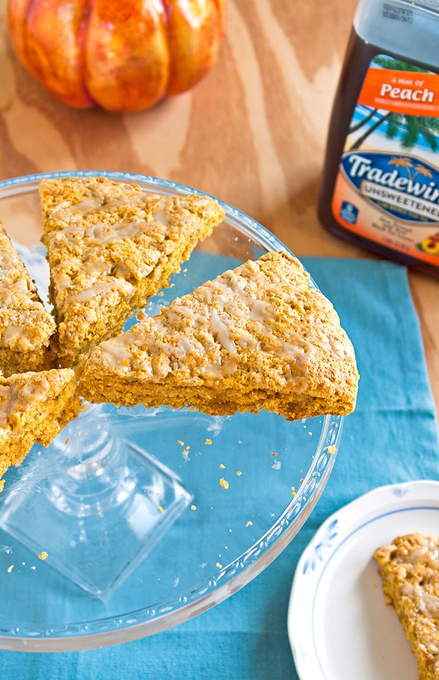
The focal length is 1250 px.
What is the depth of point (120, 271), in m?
0.571
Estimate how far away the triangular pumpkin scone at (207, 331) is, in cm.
53.8
